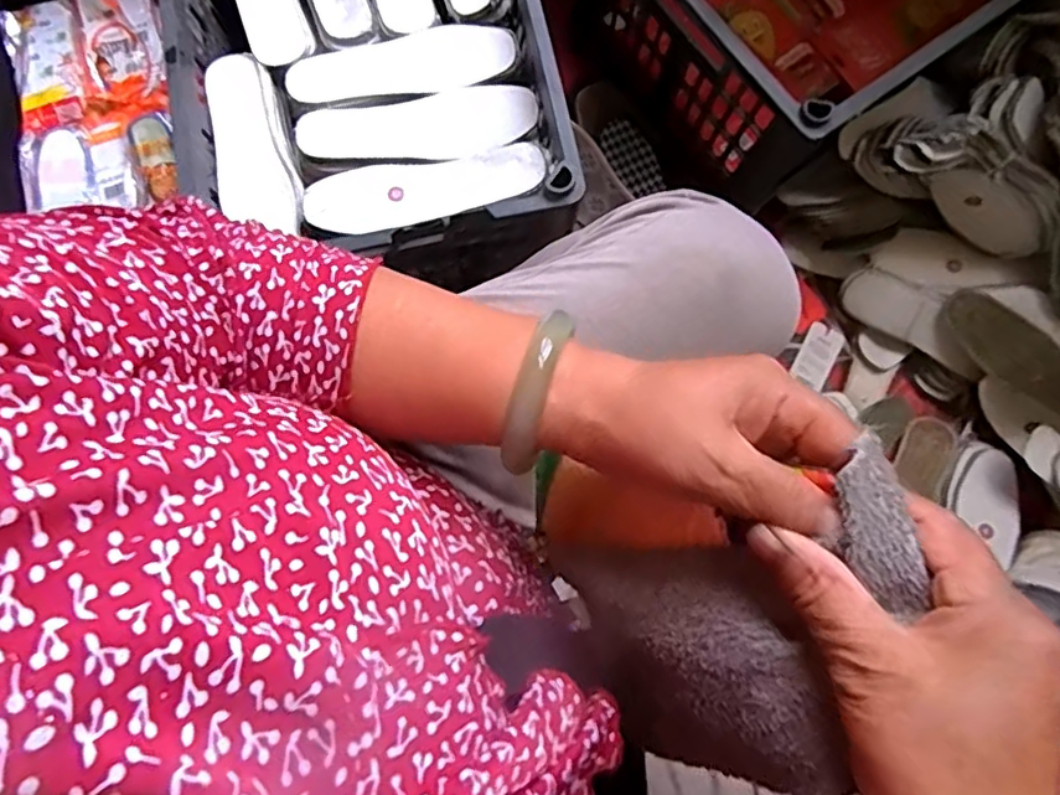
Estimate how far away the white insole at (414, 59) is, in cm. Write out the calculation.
Opposite edges: (286, 91), (516, 42)
Actual size ≈ 23.2 cm
Size in pixels = √((516 − 286)² + (91 − 42)²) = 235 px
Focal length ≈ 700 px
Depth = focal length × actual size ÷ size in pixels = 700 × 23.2 ÷ 235 = 69.1 cm
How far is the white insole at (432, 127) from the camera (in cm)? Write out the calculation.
Opposite edges: (297, 147), (540, 112)
Actual size ≈ 23.4 cm
Size in pixels = √((540 − 297)² + (147 − 112)²) = 246 px
Depth = focal length × actual size ÷ size in pixels = 700 × 23.4 ÷ 246 = 66.6 cm
